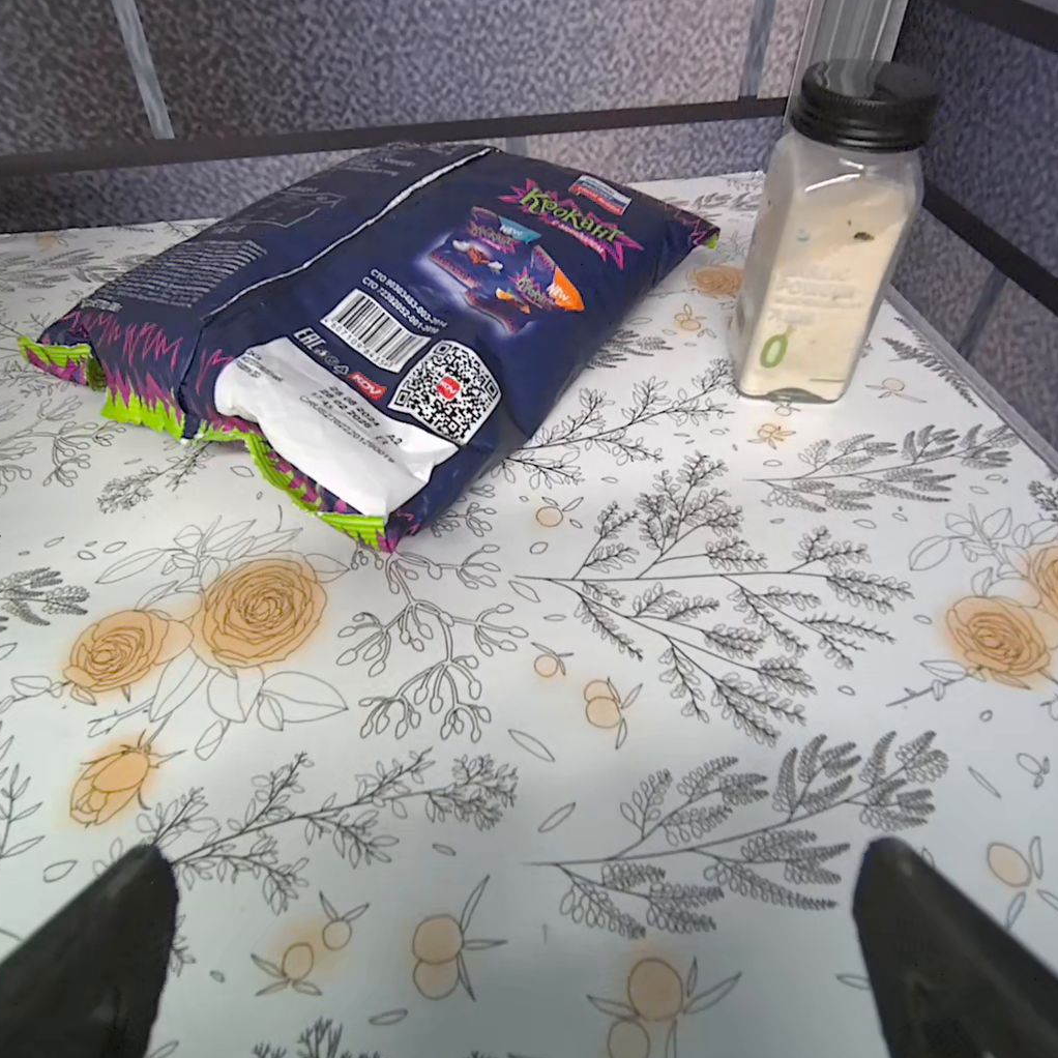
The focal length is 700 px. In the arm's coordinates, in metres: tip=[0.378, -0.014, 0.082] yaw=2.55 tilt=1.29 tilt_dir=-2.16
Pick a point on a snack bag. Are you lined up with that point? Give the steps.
Snack bag: pixel (370, 330)
Spot straight below the gripper: (517, 1022)
Offset right in the picture ≈ -0.052 m
Offset up in the picture ≈ 0.185 m
Picture right, in the arm's axes = (cos(yaw), sin(yaw)) = (cos(2.55), sin(2.55)) = (-0.830, 0.558)
Picture up, in the arm's axes = (-sin(yaw), cos(yaw)) = (-0.558, -0.830)
Move = offset right × picture right + offset up × picture up = -0.052 × (-0.830, 0.558) + 0.185 × (-0.558, -0.830) = (-0.060, -0.183) m
New position = tip + move = (0.378, -0.014) + (-0.060, -0.183) = (0.318, -0.197) m
Distance to move = √((-0.060)² + (-0.183)²) = 0.193 m
Lined up (within 0.02 m)? 0.193 ≥ 0.02, so no
